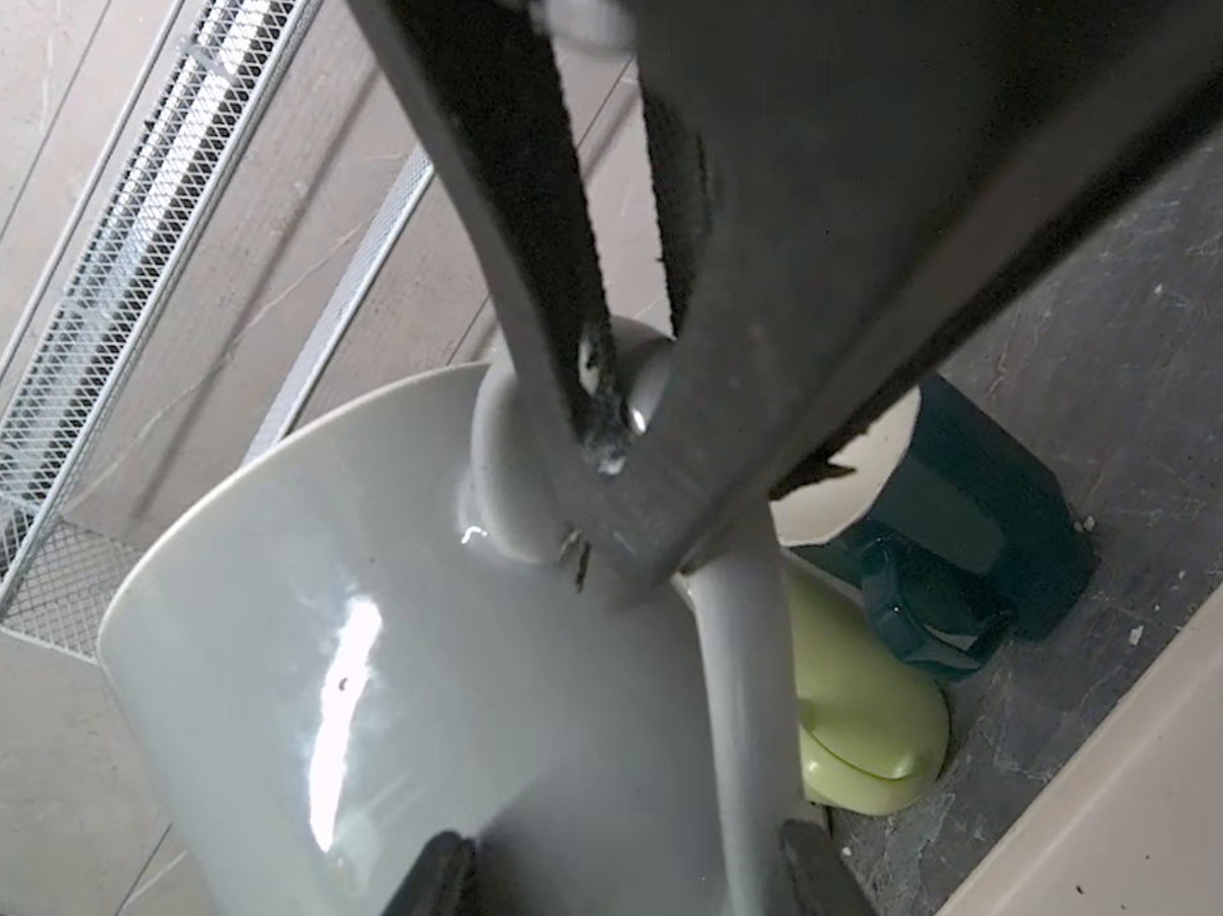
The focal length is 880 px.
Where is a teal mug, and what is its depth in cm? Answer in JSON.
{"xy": [949, 532], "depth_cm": 33.2}
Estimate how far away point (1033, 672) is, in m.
0.346
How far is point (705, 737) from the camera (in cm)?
11.2
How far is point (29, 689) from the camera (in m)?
0.625
